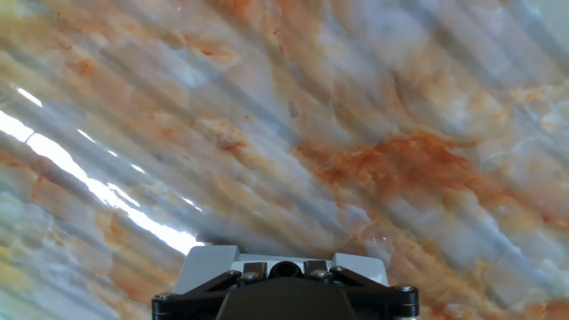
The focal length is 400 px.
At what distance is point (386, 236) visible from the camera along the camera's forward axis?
34.1 cm

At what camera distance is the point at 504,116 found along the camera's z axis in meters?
0.282

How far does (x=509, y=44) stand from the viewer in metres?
0.258

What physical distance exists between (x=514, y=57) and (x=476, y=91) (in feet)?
0.099

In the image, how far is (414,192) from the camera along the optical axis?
317 mm

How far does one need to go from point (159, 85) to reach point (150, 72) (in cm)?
1.1

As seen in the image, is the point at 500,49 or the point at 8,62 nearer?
the point at 500,49

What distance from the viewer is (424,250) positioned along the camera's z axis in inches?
13.55

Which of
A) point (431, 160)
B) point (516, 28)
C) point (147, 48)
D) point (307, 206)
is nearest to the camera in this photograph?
point (516, 28)

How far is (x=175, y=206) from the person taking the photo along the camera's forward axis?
34.2cm

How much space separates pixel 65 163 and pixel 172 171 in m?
0.088

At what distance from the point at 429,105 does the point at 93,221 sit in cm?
29.6

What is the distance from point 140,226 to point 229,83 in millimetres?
159

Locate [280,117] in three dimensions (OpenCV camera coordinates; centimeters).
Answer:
(-0.6, -3.5, 29.5)

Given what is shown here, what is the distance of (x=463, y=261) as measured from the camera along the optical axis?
347 millimetres

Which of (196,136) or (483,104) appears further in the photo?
(196,136)

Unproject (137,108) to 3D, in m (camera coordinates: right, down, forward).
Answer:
(-0.112, -0.043, 0.300)

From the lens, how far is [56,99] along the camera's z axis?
0.302m

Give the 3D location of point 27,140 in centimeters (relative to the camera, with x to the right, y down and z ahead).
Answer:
(-20.8, -2.1, 32.1)

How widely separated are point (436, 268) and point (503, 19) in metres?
0.207

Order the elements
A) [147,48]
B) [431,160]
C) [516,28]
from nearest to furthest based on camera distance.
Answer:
[516,28], [147,48], [431,160]

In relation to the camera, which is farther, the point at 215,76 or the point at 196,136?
the point at 196,136

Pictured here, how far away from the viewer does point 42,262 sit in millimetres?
385
